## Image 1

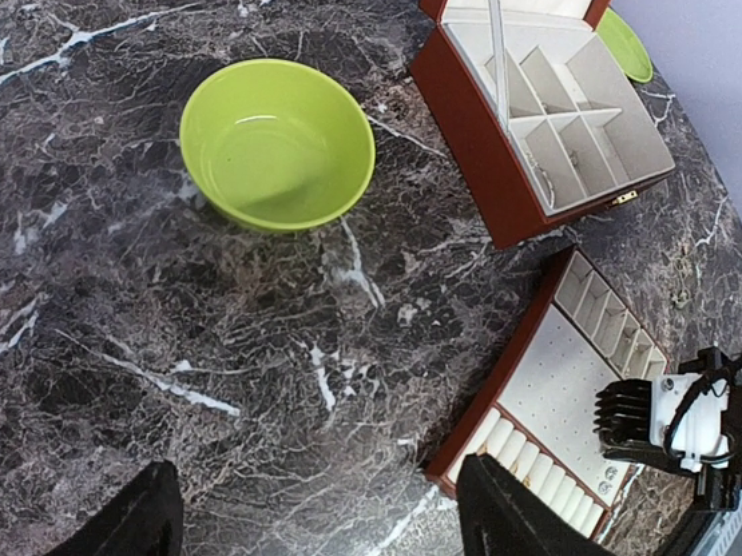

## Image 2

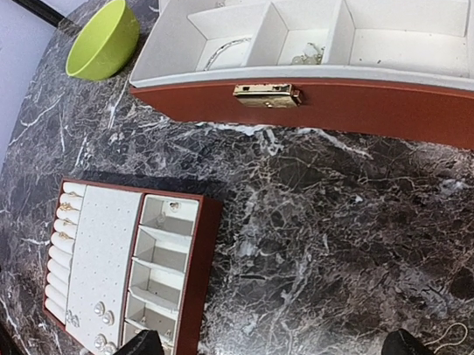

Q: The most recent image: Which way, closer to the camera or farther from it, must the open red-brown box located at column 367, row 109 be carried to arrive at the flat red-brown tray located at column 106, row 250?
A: Farther.
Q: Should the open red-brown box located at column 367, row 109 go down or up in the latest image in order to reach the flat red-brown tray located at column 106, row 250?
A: Down.
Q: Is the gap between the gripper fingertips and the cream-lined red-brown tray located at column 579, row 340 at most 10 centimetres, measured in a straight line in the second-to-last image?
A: No.
